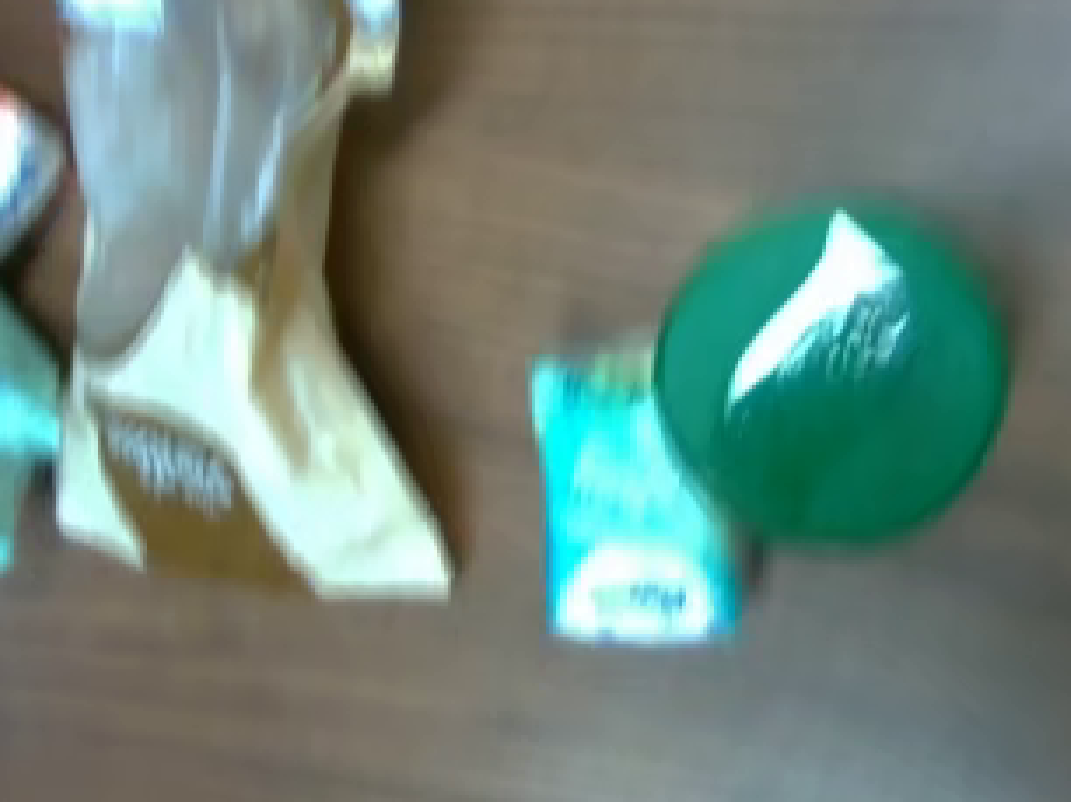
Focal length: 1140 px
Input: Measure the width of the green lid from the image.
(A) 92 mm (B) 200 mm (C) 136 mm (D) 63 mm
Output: (D)
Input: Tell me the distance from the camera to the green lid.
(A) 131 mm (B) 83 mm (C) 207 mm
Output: (C)
